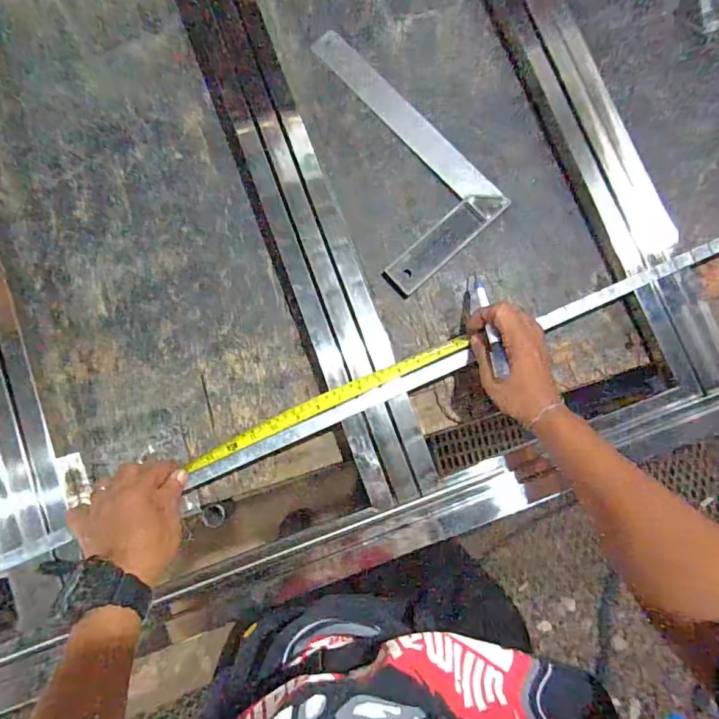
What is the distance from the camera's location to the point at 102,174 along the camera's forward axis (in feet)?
2.027

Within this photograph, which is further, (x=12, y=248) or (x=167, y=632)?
(x=12, y=248)

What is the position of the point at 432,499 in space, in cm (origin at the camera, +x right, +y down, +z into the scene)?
(8.1, 15.6, 53.0)

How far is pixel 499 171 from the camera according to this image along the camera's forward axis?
2.030 feet

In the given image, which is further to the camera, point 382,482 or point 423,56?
point 423,56

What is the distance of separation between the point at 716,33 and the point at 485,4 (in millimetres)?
320

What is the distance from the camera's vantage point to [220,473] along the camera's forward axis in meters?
0.531

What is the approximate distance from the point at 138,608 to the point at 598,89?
0.775m

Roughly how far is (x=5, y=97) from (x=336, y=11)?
0.455 m

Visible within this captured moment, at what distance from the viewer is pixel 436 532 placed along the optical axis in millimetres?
518

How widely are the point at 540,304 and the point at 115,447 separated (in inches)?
21.28

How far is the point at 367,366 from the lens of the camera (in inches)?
21.69

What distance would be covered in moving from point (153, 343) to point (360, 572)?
0.360 meters

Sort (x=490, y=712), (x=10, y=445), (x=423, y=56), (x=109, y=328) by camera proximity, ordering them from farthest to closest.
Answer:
(x=423, y=56)
(x=109, y=328)
(x=10, y=445)
(x=490, y=712)

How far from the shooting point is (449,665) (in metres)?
0.348

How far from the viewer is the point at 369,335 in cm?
56.1

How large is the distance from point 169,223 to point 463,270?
0.380m

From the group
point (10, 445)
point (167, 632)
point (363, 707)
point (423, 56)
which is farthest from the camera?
point (423, 56)

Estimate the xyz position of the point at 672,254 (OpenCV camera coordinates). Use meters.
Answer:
(0.379, -0.127, 0.579)

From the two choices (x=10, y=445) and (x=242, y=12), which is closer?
(x=10, y=445)

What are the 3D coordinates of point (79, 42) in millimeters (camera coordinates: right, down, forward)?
(-381, -432, 651)

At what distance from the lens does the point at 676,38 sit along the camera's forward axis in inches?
26.02

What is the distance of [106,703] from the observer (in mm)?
355
